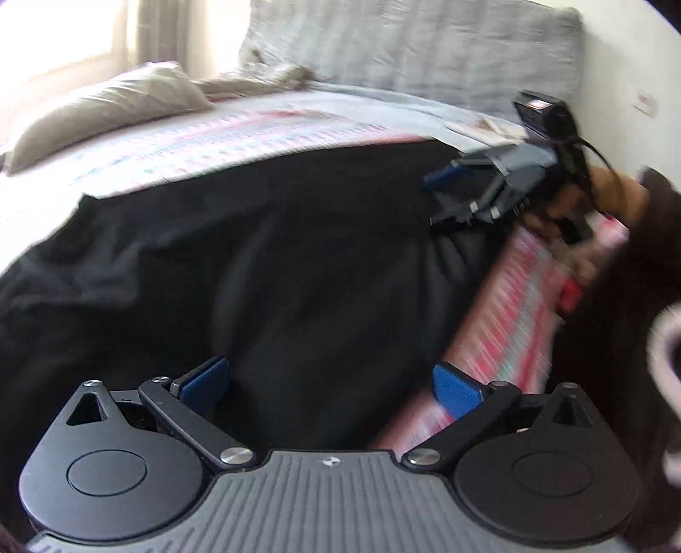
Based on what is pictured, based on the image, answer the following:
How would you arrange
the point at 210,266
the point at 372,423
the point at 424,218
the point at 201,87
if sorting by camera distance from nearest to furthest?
the point at 372,423
the point at 210,266
the point at 424,218
the point at 201,87

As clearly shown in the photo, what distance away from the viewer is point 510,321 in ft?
0.608

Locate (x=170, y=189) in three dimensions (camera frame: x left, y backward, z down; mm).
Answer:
(159, -276, -100)

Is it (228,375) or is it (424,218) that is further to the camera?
(424,218)

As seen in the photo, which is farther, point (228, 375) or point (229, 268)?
point (229, 268)

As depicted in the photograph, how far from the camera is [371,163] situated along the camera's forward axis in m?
0.376

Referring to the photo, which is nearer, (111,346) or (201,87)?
(111,346)

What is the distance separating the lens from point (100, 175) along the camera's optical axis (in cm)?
35.8

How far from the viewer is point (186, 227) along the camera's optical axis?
8.81 inches

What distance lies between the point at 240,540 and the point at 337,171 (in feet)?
1.100

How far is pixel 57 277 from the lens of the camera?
165 mm

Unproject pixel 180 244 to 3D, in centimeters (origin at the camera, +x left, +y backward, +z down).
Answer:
(10.7, -20.7, -3.2)

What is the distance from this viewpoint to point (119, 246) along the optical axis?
0.203 meters

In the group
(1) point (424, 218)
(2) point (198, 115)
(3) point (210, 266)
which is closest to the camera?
(3) point (210, 266)

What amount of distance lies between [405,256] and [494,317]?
80mm

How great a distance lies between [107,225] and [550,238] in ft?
1.398

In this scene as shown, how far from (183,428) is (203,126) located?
0.715 metres

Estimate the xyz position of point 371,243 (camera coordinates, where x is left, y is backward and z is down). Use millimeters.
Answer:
(-31, -236, -35)

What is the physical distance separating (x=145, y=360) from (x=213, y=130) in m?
0.576

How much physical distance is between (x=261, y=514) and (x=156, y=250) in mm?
204

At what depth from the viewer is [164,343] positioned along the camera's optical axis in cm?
15.5

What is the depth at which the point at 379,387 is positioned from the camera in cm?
14.6

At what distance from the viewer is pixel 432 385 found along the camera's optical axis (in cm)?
14.8
